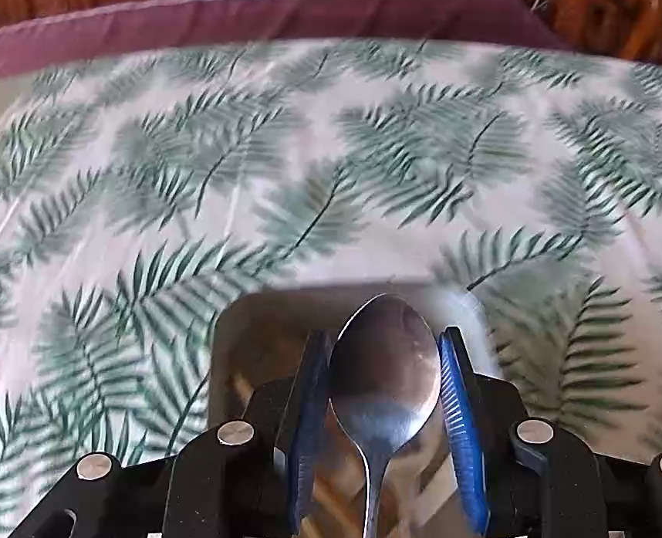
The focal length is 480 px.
Determine whether the metal spoon at x=385, y=394 is positioned at a distance of less than 9 inches from the camera. yes
how far the metal spoon at x=385, y=394 from the gray utensil bin at x=225, y=363
Reply in plain English. The 3D distance between the metal spoon at x=385, y=394 and the gray utensil bin at x=225, y=363 comes to 4.2 inches.
Would you say the surface at x=208, y=494 is behind the gray utensil bin at x=225, y=363, depth-wise, from the camera's view? no
I want to know how far the surface at x=298, y=23 is from the camera. Reply in plain English. Along the camera's viewing axis, the surface at x=298, y=23 is 32.6 inches out.
How far off is the surface at x=298, y=23 from the surface at x=183, y=488? Reply in plain English. Going straight from the surface at x=183, y=488 to the surface at x=298, y=23 covers 35.9 inches.
Do you think the surface at x=49, y=406 or the surface at x=35, y=10 is closer to the camera? Reply in plain English. Between the surface at x=49, y=406 and the surface at x=35, y=10, the one more in the foreground is the surface at x=49, y=406.
How far is the surface at x=133, y=505 from me, looking through this camera? Reply in plain English. The camera sees the surface at x=133, y=505 at a depth of 2.9 inches.
What depth does the camera see the surface at x=596, y=383 at? Reply in plain English. The depth of the surface at x=596, y=383 is 9.4 inches.
